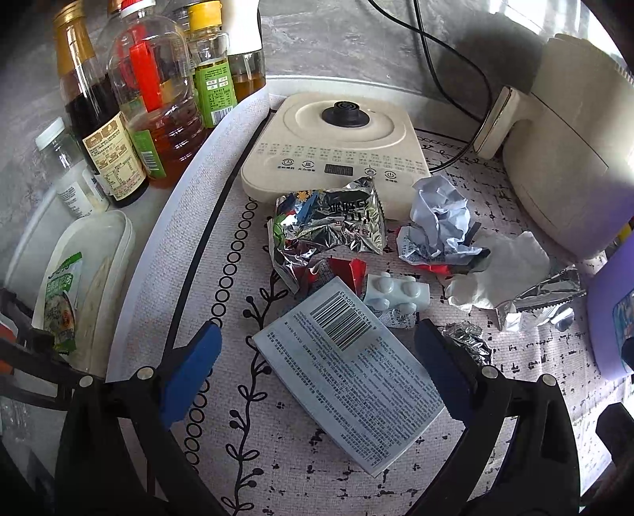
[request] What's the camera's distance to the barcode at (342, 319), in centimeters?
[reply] around 12.9 cm
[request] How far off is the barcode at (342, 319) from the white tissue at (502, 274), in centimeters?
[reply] around 11.9 cm
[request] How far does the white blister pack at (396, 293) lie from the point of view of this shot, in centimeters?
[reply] around 13.8 cm
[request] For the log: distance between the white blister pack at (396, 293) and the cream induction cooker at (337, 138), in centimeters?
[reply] around 16.7 cm
